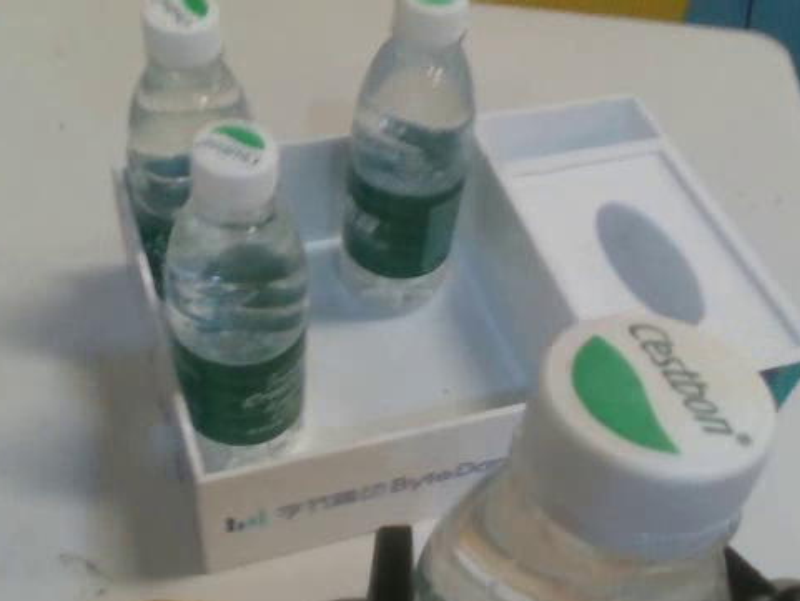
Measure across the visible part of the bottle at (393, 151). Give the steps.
Actual span ≈ 5.7 cm
Edge pixels: (349, 145), (466, 162)
Span in the image = √((466 - 349)² + (162 - 145)²) = 118 px
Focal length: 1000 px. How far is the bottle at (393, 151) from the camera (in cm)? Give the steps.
Depth = focal length · actual span / span in the image = 1000 · 5.7 / 118 = 48.3 cm
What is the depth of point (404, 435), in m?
0.429
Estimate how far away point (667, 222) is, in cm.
53.1
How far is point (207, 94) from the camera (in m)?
0.432
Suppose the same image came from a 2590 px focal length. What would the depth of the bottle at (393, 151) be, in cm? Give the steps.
Depth = focal length · actual span / span in the image = 2590 · 5.7 / 118 = 125.1 cm
